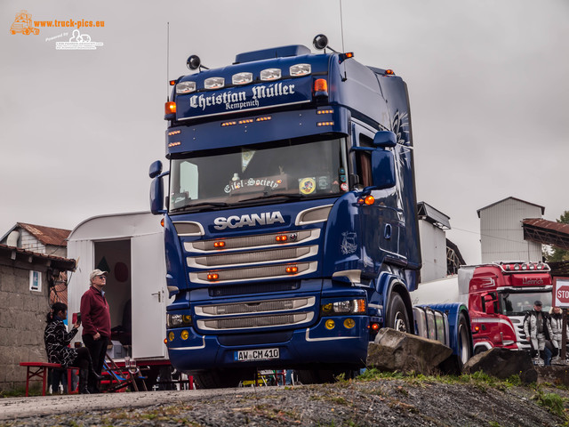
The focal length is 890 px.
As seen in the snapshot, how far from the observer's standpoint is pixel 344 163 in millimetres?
10945

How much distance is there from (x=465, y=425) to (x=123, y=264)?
41.4 feet

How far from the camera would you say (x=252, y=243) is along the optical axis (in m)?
10.9

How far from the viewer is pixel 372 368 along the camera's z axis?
1041 centimetres

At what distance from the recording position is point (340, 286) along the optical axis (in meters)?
10.7

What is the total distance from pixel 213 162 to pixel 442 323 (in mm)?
4812

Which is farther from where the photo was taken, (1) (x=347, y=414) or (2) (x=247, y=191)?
(2) (x=247, y=191)

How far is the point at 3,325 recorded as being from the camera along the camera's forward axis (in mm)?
17312

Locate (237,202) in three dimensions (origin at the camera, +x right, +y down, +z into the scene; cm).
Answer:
(-58, -14, 1105)

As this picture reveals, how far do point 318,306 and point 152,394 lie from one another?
7.32 ft

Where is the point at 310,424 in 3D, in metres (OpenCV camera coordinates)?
(0.19, 1.53, 6.45)

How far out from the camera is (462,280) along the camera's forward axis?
28.8 meters

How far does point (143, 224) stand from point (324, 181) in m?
6.42

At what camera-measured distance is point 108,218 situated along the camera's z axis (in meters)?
16.9

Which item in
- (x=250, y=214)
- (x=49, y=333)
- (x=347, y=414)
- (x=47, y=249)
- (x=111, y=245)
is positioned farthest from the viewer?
(x=47, y=249)

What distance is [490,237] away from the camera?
189 feet

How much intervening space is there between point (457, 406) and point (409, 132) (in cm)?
599

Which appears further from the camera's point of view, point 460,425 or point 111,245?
point 111,245

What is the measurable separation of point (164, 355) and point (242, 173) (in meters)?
5.95

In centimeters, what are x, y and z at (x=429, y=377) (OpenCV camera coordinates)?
(168, 190, 1034)

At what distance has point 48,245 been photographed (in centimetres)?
4428

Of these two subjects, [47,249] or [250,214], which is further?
[47,249]

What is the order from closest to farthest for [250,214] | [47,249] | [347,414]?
[347,414] → [250,214] → [47,249]
